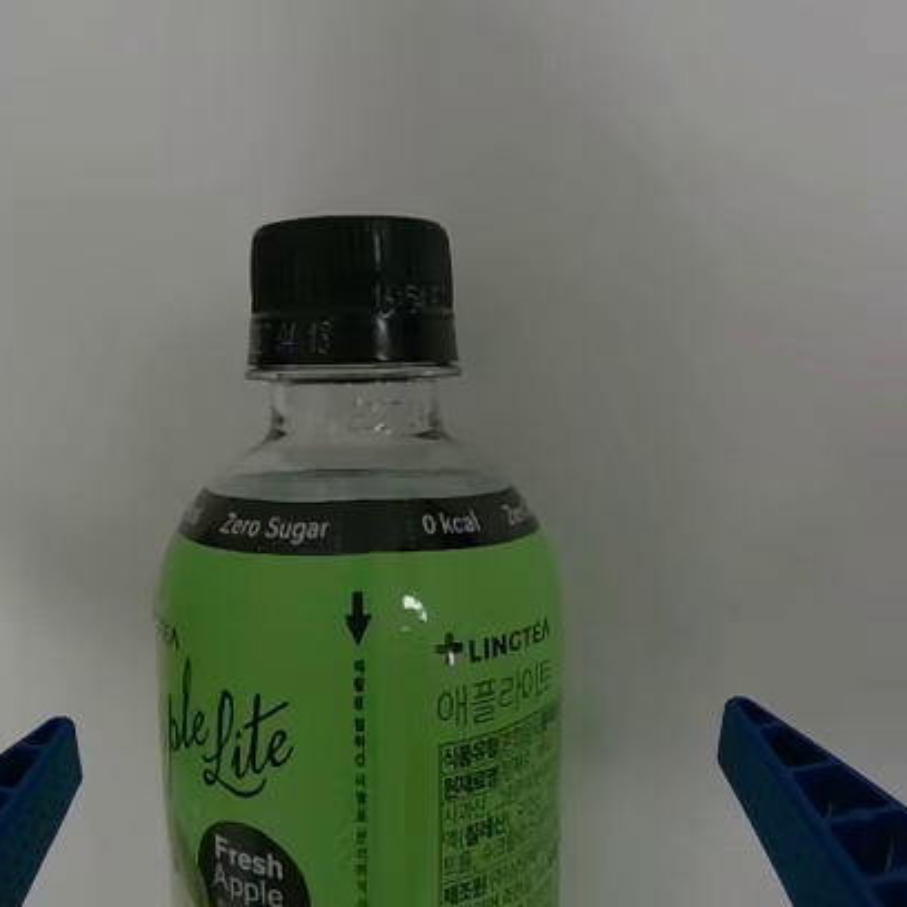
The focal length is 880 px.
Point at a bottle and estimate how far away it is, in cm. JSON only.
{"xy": [372, 750], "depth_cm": 11.1}
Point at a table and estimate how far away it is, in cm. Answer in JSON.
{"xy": [407, 38], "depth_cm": 15.6}
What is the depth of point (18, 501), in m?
0.191
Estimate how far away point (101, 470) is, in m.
0.184
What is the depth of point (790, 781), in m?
0.113
